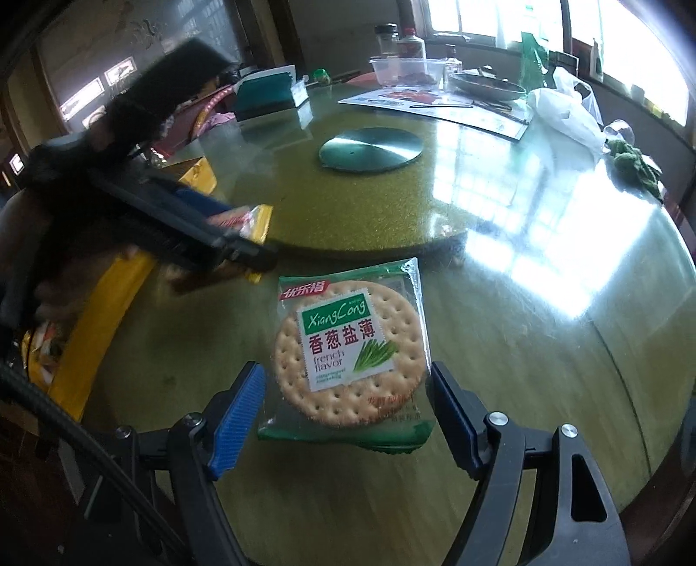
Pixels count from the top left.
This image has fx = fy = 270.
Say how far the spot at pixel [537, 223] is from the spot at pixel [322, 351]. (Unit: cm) ~21.2 cm
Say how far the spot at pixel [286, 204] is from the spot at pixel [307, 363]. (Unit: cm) ~17.0 cm
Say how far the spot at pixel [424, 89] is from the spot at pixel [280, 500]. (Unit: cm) ~62.6 cm
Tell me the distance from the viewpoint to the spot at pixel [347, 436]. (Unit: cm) ~9.4 cm
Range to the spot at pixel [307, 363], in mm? ~108 mm
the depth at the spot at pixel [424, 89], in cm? ~40.1 cm
